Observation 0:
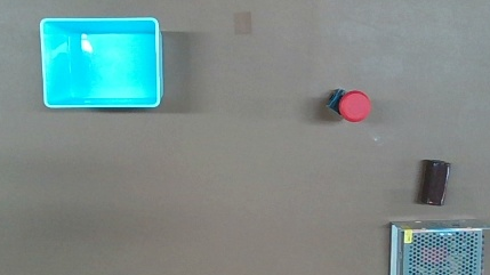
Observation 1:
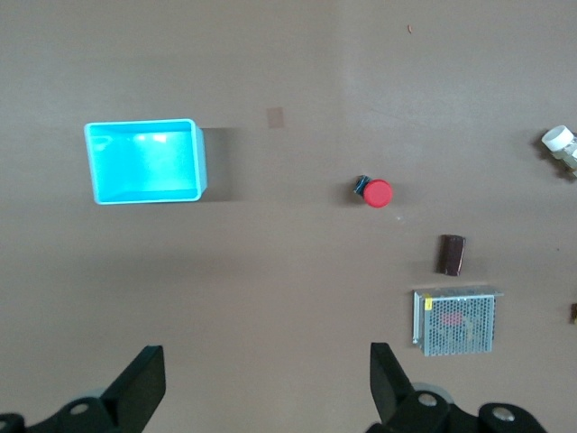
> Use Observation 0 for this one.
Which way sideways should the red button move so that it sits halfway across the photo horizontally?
left
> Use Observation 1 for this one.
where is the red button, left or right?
right
